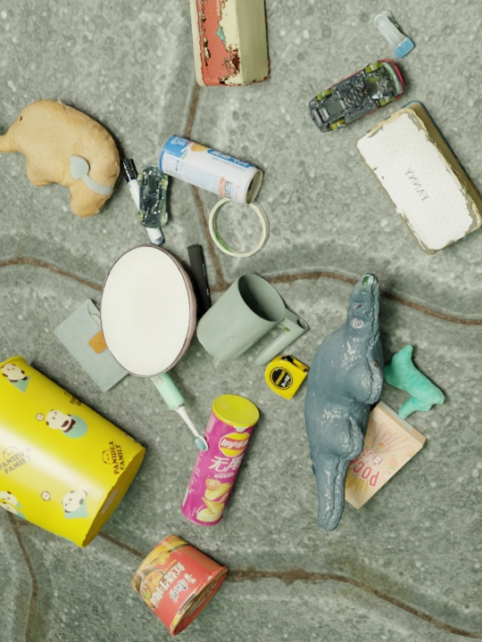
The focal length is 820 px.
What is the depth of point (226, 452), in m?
1.22
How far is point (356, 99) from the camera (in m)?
0.96
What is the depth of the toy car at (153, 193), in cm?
114.8
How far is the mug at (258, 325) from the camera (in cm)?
114.5
